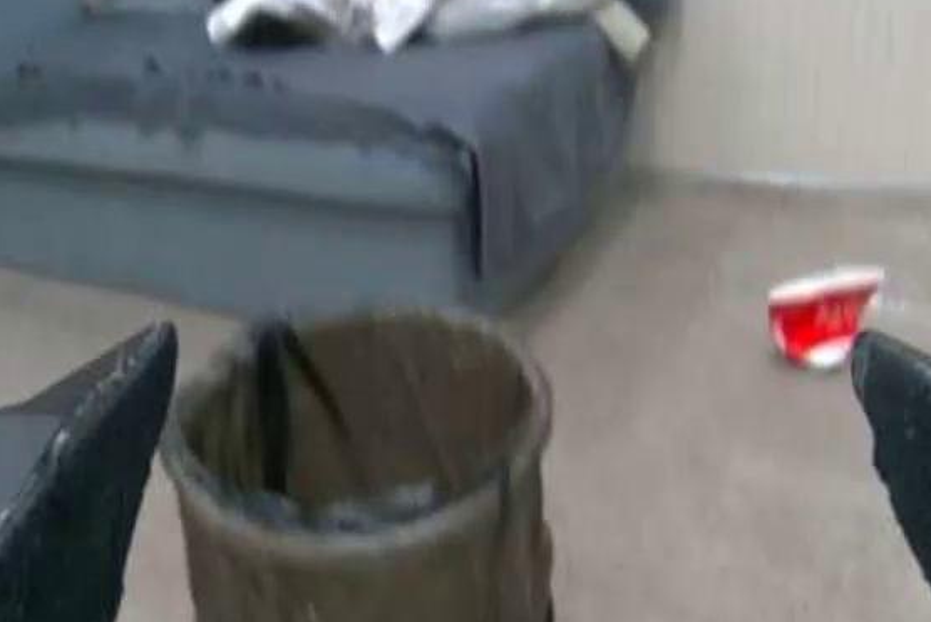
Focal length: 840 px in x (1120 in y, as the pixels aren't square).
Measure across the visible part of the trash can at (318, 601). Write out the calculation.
True span ≈ 22.4 cm
Opposite edges: (192, 603), (549, 600)
Span in pixels = √((549 − 192)² + (603 − 600)²) = 357 px
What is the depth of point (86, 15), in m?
1.84
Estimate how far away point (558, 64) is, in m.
1.22
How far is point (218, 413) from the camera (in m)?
0.59
